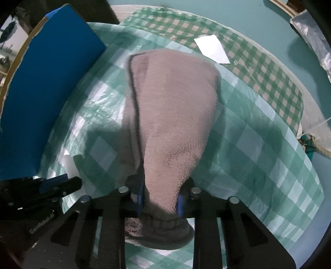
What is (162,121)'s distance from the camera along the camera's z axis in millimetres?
103

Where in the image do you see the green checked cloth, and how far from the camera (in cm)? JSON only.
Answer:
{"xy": [259, 144], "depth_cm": 11.5}

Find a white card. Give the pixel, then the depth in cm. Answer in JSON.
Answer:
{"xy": [213, 49], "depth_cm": 44.3}

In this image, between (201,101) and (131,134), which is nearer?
(201,101)

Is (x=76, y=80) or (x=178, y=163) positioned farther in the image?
(x=76, y=80)

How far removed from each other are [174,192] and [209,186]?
61 millimetres

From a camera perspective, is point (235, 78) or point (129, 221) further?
point (235, 78)

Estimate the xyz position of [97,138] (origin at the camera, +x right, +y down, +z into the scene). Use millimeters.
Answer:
(-80, 6, 148)

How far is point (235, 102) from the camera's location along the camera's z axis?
124mm

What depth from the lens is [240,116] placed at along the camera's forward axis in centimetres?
12.2

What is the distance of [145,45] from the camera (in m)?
0.148

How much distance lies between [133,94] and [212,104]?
0.280 feet

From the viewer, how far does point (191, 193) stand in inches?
2.97

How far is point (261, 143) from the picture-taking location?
0.375ft

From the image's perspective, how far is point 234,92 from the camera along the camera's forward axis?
0.125 meters

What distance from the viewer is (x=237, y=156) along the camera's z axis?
12.0 centimetres

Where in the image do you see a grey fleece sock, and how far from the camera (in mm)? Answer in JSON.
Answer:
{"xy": [175, 115], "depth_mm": 101}

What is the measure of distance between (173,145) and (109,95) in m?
0.111

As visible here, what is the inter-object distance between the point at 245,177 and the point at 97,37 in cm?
26.9

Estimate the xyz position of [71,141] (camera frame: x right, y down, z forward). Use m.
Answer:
(-0.131, 0.011, 0.155)
